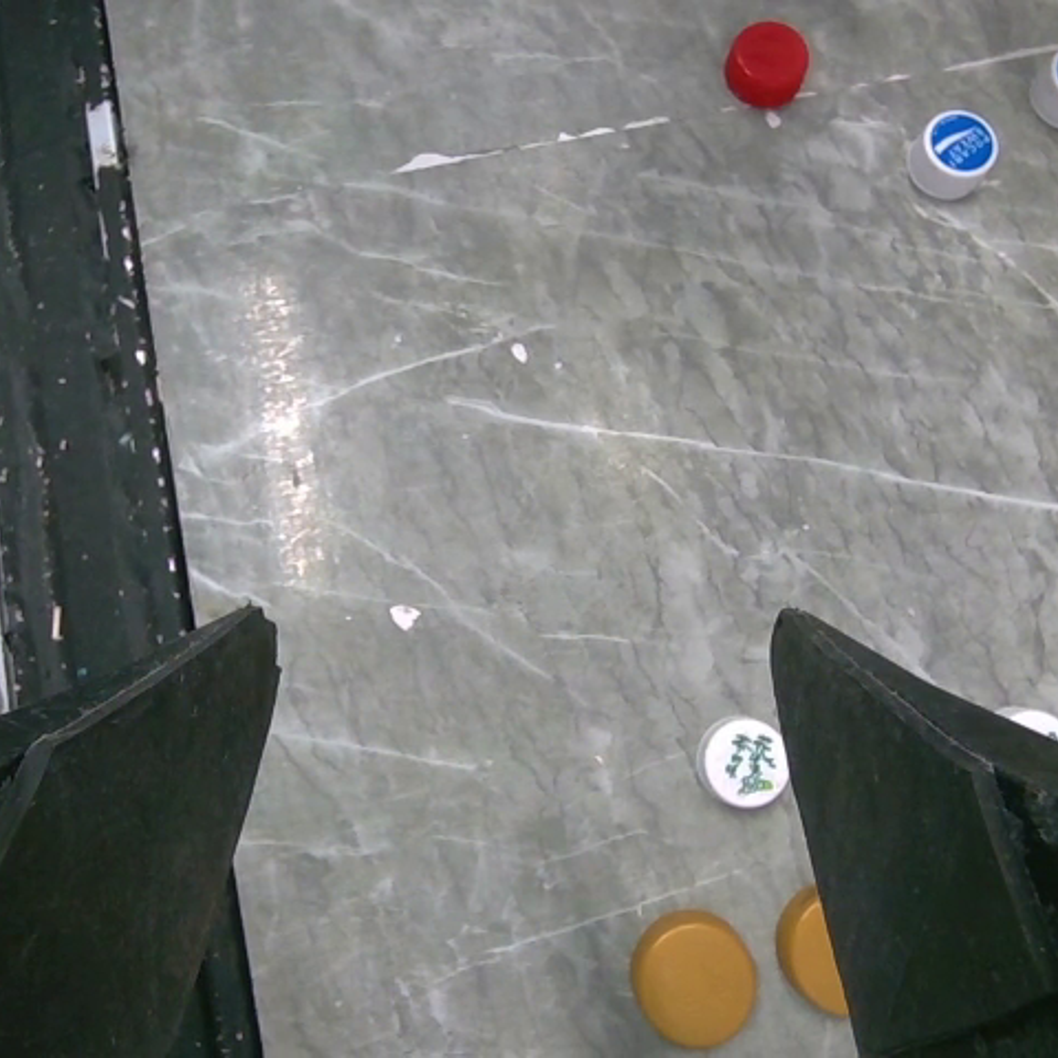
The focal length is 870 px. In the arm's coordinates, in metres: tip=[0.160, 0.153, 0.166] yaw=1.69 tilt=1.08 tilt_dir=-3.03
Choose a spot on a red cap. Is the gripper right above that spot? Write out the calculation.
Red cap: pixel (768, 60)
Going straight down, the gripper lands at: (529, 669)
Gap right in the image ~ 0.092 m
Gap up in the image ~ 0.236 m
Image right, in the arm's axes = (cos(yaw), sin(yaw)) = (cos(1.69), sin(1.69)) = (-0.119, 0.993)
Image up, in the arm's axes = (-sin(yaw), cos(yaw)) = (-0.993, -0.119)
Move = gap right * image right + gap up * image up = 0.092 * (-0.119, 0.993) + 0.236 * (-0.993, -0.119) = (-0.245, 0.063) m
Target = tip + move = (0.160, 0.153) + (-0.245, 0.063) = (-0.085, 0.216) m
Length of the move = sqrt((-0.245)**2 + 0.063**2) = 0.253 m
Lined up (within 0.02 m)? 0.253 >= 0.02, so no
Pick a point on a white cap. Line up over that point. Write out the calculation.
White cap: pixel (955, 153)
Going straight down, the gripper lands at: (529, 669)
Gap right in the image ~ 0.161 m
Gap up in the image ~ 0.195 m
Image right, in the arm's axes = (cos(yaw), sin(yaw)) = (cos(1.69), sin(1.69)) = (-0.119, 0.993)
Image up, in the arm's axes = (-sin(yaw), cos(yaw)) = (-0.993, -0.119)
Move = gap right * image right + gap up * image up = 0.161 * (-0.119, 0.993) + 0.195 * (-0.993, -0.119) = (-0.213, 0.137) m
Target = tip + move = (0.160, 0.153) + (-0.213, 0.137) = (-0.053, 0.290) m
Length of the move = sqrt((-0.213)**2 + 0.137**2) = 0.253 m
Lined up before moving (within 0.02 m)? 0.253 >= 0.02, so no
